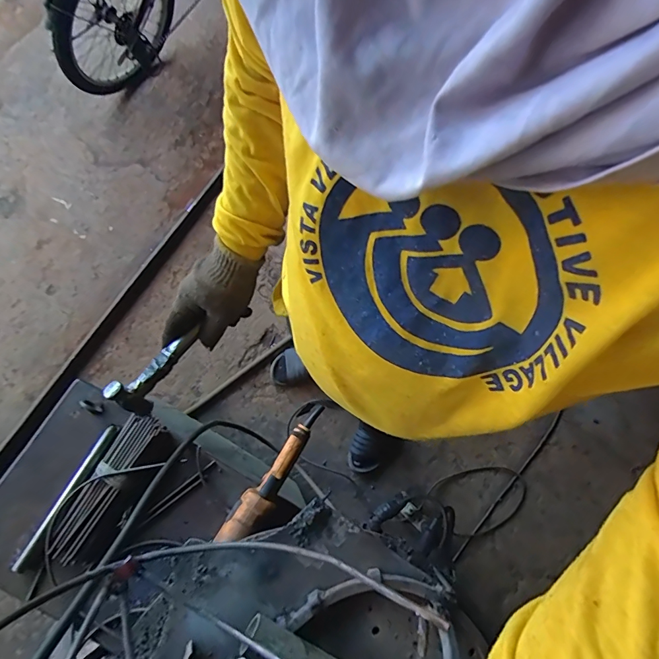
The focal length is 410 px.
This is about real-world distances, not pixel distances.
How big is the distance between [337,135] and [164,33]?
1.713 meters

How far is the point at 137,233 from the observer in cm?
132.8

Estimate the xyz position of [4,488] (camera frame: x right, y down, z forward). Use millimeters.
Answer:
(-521, 256, 659)

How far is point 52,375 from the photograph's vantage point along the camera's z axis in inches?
47.25

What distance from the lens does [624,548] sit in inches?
8.90

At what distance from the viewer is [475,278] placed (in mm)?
225

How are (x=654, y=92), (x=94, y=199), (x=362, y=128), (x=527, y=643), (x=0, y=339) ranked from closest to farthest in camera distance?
(x=654, y=92)
(x=362, y=128)
(x=527, y=643)
(x=0, y=339)
(x=94, y=199)

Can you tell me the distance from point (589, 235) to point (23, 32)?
235.1 centimetres

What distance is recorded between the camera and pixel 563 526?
128.3 cm

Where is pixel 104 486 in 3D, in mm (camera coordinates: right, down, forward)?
(-358, 250, 654)

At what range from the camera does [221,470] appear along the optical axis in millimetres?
721

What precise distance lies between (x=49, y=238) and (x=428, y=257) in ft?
4.827

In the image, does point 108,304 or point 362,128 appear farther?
point 108,304

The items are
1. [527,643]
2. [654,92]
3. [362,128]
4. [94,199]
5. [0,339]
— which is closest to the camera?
[654,92]

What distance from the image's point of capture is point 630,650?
197 mm

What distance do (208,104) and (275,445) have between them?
119.1 centimetres

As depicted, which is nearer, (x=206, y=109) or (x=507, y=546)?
(x=507, y=546)

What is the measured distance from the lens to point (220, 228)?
0.458 metres

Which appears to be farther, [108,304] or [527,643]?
[108,304]

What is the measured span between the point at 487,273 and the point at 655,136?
0.107 m

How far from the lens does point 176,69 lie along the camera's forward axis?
151.3cm

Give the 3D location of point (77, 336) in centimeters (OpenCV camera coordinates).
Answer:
(-75.7, 2.1, 123.5)

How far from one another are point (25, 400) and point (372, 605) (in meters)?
1.220
